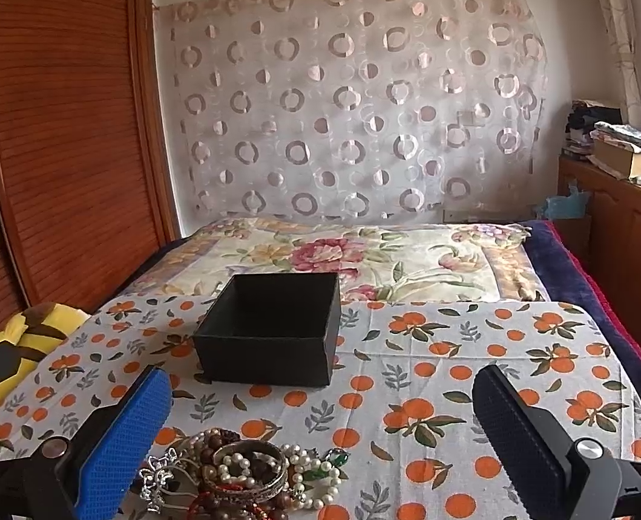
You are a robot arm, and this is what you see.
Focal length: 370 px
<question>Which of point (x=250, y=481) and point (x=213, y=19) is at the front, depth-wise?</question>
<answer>point (x=250, y=481)</answer>
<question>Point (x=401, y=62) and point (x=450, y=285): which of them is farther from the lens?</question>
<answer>point (x=401, y=62)</answer>
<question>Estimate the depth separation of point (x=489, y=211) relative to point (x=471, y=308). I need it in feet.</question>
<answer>5.4 feet</answer>
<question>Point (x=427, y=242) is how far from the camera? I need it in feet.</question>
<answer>4.3 feet</answer>
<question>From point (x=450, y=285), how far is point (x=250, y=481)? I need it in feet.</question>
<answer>3.0 feet</answer>
